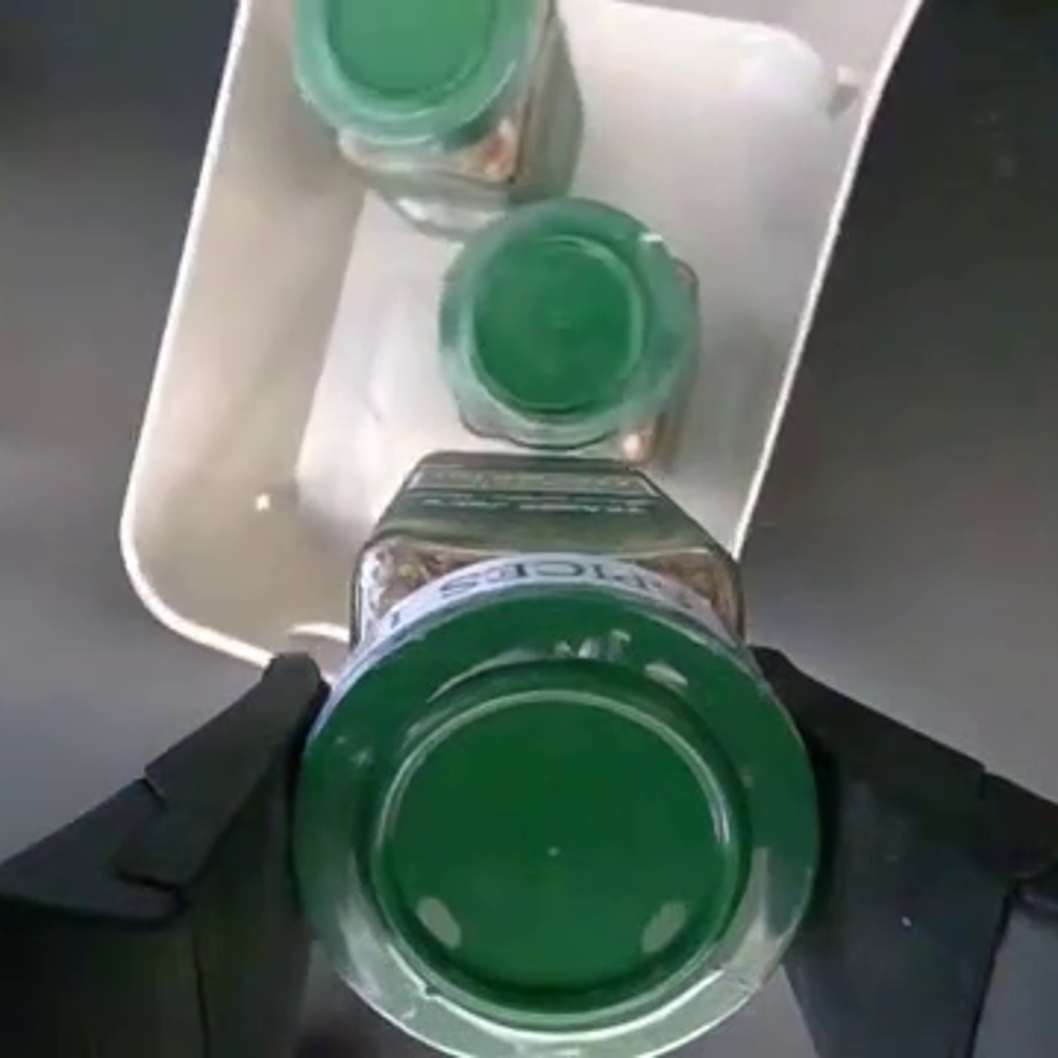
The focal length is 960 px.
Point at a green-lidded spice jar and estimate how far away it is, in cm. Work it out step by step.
Pixel: (559, 797)
Edges: (307, 755), (803, 755)
Size in the image = 803 − 307 = 496 px
Actual size ≈ 4.1 cm
Distance from the camera = focal length × actual size ÷ size in the image = 960 × 4.1 ÷ 496 = 7.9 cm
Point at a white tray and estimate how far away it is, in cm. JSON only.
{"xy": [298, 409], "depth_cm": 28.2}
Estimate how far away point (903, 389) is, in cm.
25.5
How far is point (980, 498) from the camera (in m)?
0.25
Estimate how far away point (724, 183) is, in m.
0.26
